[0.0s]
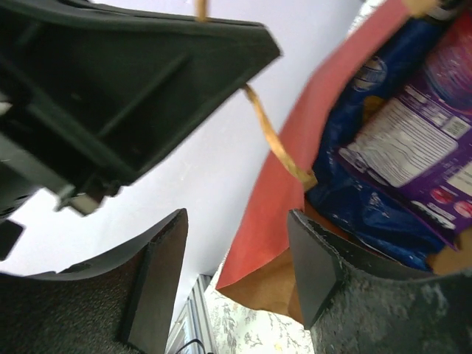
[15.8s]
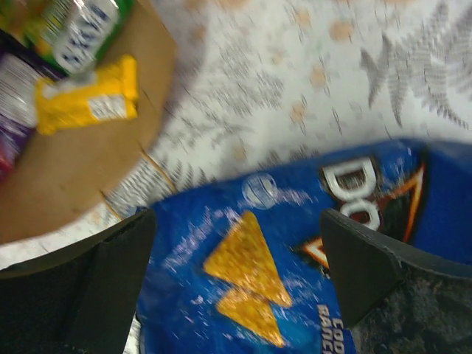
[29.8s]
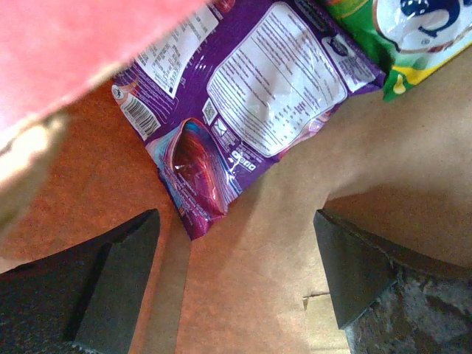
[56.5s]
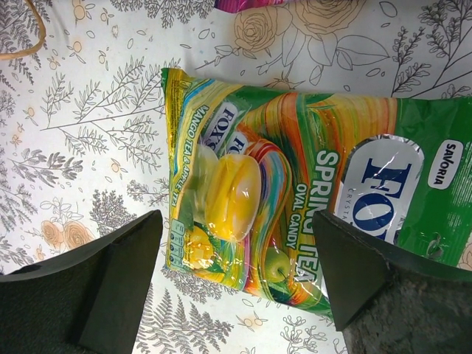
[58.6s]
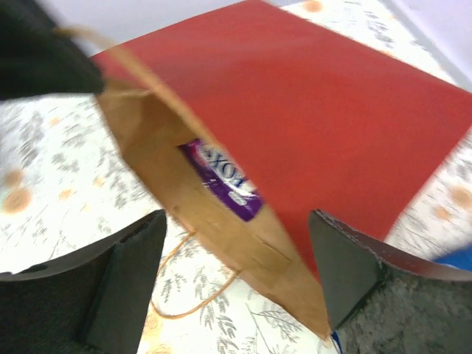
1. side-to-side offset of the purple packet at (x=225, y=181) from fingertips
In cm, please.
1.7 centimeters to the left
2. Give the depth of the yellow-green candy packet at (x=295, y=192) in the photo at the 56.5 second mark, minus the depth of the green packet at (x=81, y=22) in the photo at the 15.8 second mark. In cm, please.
-14.4 centimeters
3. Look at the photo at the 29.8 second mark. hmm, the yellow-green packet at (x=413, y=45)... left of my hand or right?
right
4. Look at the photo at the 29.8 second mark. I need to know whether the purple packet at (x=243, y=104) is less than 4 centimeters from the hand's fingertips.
no
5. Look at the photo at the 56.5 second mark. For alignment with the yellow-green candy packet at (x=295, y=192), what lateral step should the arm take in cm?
3.0 centimeters to the right
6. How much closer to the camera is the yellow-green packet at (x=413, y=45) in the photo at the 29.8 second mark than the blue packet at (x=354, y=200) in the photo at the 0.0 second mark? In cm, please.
17.6 centimeters
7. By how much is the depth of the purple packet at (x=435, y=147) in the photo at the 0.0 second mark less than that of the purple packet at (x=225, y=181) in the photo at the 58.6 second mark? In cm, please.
16.0 centimeters
